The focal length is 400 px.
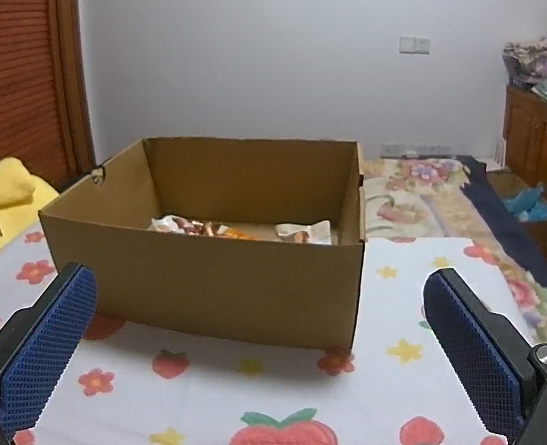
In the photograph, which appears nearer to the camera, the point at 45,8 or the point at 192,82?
the point at 45,8

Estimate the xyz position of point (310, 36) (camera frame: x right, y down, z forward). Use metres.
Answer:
(0.201, -0.969, 1.924)

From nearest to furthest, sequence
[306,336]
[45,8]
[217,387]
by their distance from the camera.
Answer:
1. [217,387]
2. [306,336]
3. [45,8]

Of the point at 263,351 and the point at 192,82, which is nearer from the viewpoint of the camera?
the point at 263,351

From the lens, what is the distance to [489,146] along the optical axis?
82.31 inches

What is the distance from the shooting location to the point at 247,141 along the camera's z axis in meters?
0.508

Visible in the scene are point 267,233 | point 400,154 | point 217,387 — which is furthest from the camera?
point 400,154

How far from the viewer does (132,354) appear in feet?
1.149

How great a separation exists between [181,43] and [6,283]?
192.3 centimetres

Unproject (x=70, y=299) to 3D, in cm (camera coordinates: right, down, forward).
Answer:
(-5.3, 2.2, 9.4)

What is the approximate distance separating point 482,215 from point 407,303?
87.8 cm

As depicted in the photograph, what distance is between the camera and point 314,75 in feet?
6.647

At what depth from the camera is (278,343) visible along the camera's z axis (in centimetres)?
35.9

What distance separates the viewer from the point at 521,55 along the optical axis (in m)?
1.624

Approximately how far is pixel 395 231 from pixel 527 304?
1.440 ft

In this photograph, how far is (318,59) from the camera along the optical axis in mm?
1981

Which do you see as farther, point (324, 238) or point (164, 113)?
point (164, 113)

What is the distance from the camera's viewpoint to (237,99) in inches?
84.10

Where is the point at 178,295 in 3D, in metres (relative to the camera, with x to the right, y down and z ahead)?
(-0.084, 0.067, 0.347)

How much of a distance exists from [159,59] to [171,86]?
0.174 meters

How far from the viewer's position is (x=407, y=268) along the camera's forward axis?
45.1 cm

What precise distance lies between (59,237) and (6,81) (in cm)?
92.1

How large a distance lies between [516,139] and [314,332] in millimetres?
2059
